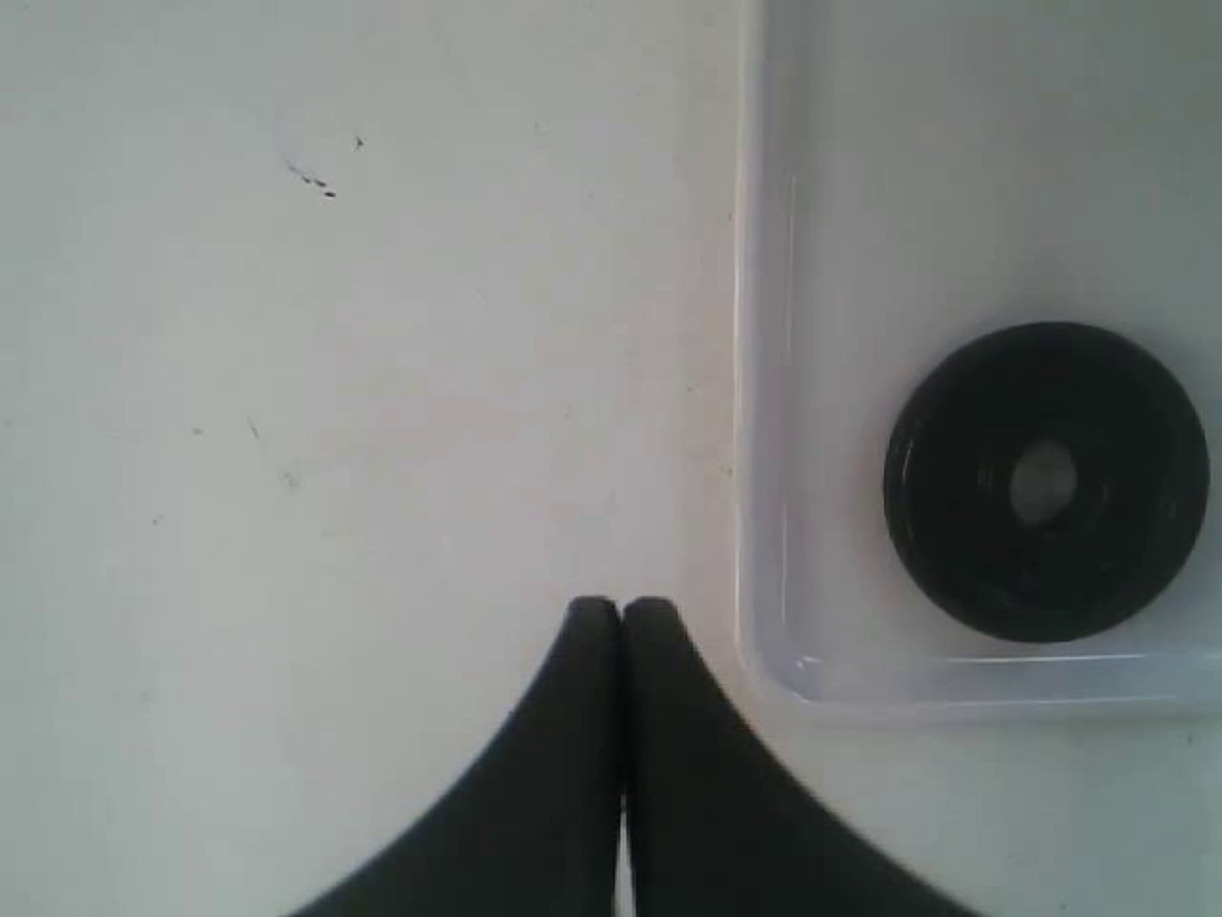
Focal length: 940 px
the black plate at pixel (1049, 480), width
Round it. Answer in a sentence. The physical width of the black plate at pixel (1049, 480) comes out to 0.09 m.
What depth does the camera see the black plate at pixel (1049, 480) at? Round it. Answer in a sentence. Measured from the camera, the black plate at pixel (1049, 480) is 0.27 m away.
If I'm looking through this camera, how far away is the white tray at pixel (766, 383)? Round it. Answer in a sentence. The picture puts the white tray at pixel (766, 383) at a depth of 0.27 m.
